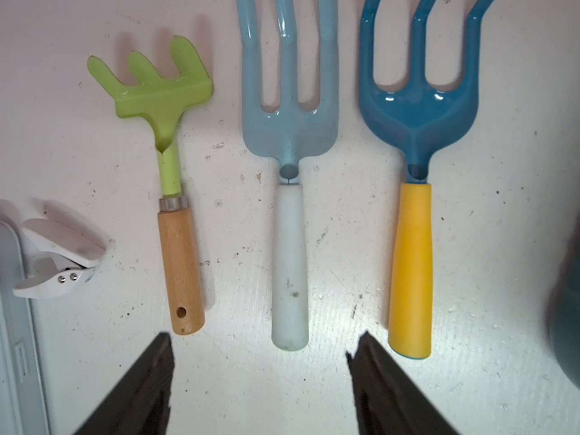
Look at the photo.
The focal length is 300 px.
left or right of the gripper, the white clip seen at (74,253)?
left
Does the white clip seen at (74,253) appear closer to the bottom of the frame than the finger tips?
no
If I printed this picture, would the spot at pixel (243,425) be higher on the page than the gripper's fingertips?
no
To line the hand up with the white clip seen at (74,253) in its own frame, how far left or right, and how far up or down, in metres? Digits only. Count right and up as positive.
-0.130, -0.051
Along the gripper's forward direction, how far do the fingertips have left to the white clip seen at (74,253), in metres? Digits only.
0.106
